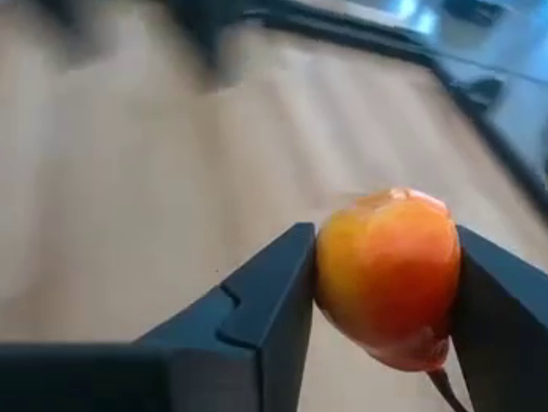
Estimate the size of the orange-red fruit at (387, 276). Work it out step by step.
Real size ≈ 3.2 cm
Opposite edges: (387, 191), (387, 364)
Apparent size = 364 - 191 = 173 px
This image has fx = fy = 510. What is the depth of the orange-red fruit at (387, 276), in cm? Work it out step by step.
Distance = focal length · real size / apparent size = 510 · 3.2 / 173 = 9.4 cm
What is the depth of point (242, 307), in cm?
6.8
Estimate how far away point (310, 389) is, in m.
0.315
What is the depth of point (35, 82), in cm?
42.3
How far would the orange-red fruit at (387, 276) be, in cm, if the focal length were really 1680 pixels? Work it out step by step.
Distance = focal length · real size / apparent size = 1680 · 3.2 / 173 = 31.1 cm
